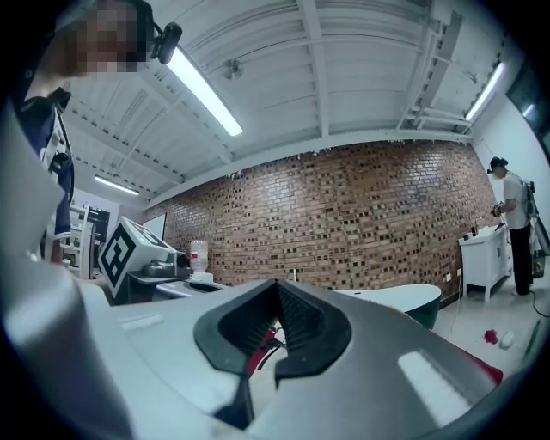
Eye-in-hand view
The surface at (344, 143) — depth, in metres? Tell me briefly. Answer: 1.56 metres, roughly.
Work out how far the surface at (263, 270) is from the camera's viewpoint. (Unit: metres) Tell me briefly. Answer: I'd estimate 1.52 metres.
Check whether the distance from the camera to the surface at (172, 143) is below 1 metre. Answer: nope
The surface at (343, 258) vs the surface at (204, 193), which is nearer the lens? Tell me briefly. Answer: It's the surface at (343, 258).
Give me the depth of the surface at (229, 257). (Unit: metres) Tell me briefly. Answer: 1.71 metres.
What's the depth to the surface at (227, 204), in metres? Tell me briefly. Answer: Roughly 1.93 metres.
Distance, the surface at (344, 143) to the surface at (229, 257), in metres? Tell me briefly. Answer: Roughly 2.26 metres in a straight line.
